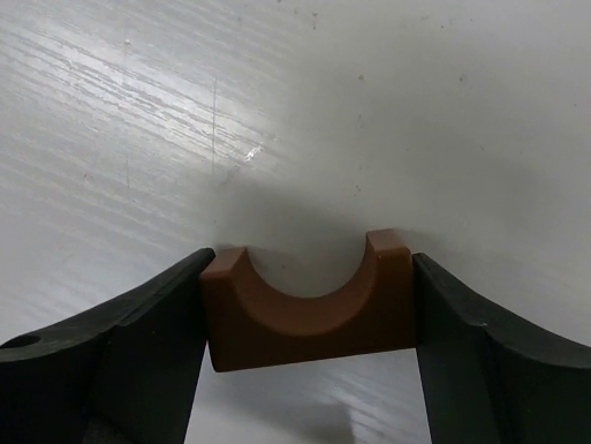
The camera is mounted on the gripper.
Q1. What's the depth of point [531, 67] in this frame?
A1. Roughly 13.9 cm.

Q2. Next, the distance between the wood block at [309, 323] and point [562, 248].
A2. Roughly 9.3 cm.

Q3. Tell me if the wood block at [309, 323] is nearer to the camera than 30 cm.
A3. Yes.

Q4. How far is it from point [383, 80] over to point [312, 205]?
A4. Roughly 4.7 cm.

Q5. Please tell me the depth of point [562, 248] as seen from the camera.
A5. Roughly 15.2 cm.

